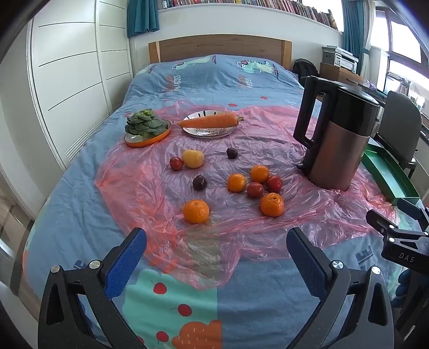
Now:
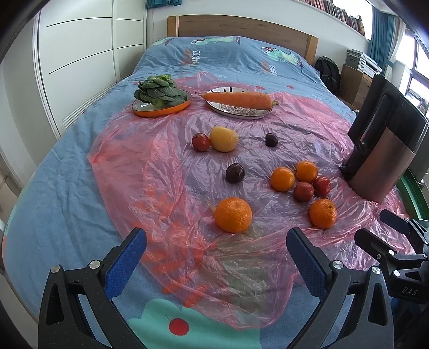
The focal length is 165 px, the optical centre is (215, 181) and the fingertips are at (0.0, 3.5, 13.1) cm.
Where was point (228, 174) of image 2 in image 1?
[194, 184]
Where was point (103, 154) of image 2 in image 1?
[106, 180]
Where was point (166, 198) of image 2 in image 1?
[151, 205]
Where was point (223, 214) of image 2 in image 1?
[187, 210]
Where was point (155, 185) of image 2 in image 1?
[144, 197]
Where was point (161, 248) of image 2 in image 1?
[148, 235]
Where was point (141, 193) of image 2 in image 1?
[135, 203]
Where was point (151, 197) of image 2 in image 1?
[141, 205]
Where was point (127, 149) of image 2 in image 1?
[124, 174]
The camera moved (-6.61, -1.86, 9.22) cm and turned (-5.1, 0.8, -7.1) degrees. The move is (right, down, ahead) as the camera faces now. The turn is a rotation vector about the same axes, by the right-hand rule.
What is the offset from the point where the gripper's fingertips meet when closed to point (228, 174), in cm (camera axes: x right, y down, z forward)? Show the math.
Same point in image 1: (194, 184)
Lens distortion: small
Corrected for the turn = (194, 184) rotated by (5.1, -0.8, 7.1) degrees = (192, 167)
Parallax in x = 192 − 228 = -36 px
Pixels from centre = 192 − 215 = -23 px
Depth = (focal length × move right − pixels from centre × move ahead) ÷ parallax = (165 × (-6.61) − (-23) × 9.22) ÷ (-36) = (-1090.65 − (-212.06)) ÷ (-36) = -878.59 ÷ (-36) = 24.4 cm
Right of the camera = (x − centre x) × depth ÷ focal length = (228 − 215) × 24.4 ÷ 165 = 1.9 cm
Down from the camera = (y − centre y) × depth ÷ focal length = (174 − 181) × 24.4 ÷ 165 = -1.0 cm
From the fingertips = (right, down, depth) − fingertips = (1.9, -1.0, 24.4) − (0.0, 3.5, 13.1) = (1.9, -4.5, 11.3) cm
Would closing now pinch that exact spot? no
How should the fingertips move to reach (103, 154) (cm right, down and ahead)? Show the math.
Same point in image 1: (106, 180)
Lens distortion: too large to triangulate
Depth ≈ 25.3 cm
Right of the camera ≈ -20.9 cm
Down from the camera ≈ -5.0 cm
From the fingertips = (right, down, depth) − fingertips = (-20.9, -5.0, 25.3) − (0.0, 3.5, 13.1) = (-20.9, -8.5, 12.2) cm
Would closing now pinch that exact spot? no
